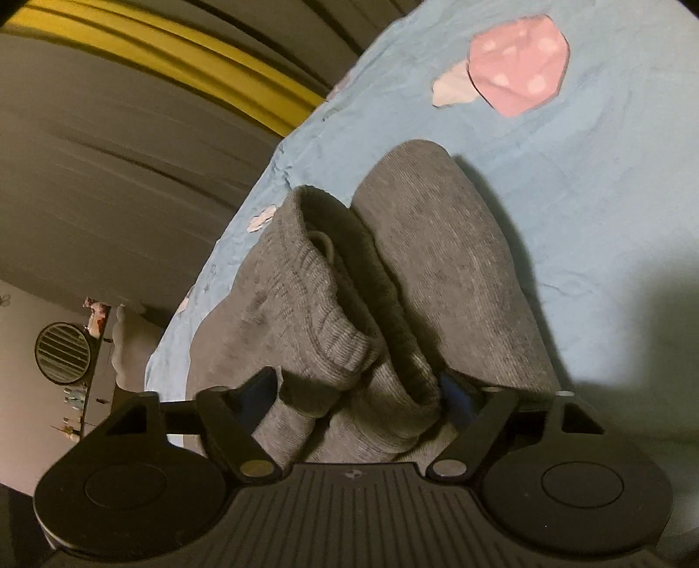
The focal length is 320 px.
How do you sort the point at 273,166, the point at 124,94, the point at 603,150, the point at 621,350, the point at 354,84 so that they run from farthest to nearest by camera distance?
the point at 124,94, the point at 273,166, the point at 354,84, the point at 603,150, the point at 621,350

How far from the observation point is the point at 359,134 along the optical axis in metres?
0.344

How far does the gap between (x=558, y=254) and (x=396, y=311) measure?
3.52 inches

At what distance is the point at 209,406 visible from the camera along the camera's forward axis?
3.28 inches

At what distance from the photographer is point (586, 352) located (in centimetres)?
11.8

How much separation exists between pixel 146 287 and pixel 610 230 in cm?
198.7

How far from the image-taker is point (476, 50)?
0.226 meters

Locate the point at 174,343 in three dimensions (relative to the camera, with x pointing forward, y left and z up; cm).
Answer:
(71.1, 44.1, -11.0)

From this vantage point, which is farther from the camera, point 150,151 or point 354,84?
point 150,151

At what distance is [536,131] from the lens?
17.0cm

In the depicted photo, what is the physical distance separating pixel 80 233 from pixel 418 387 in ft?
6.142

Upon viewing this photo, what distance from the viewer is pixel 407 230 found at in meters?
0.169

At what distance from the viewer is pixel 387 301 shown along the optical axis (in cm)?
14.8

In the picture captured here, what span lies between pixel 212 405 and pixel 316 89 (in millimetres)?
1242

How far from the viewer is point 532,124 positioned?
0.571 feet

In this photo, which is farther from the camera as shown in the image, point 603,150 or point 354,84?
point 354,84

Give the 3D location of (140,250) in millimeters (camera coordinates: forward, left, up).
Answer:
(1419, 1100, 247)

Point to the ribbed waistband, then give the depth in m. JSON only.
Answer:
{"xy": [323, 280], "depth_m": 0.126}
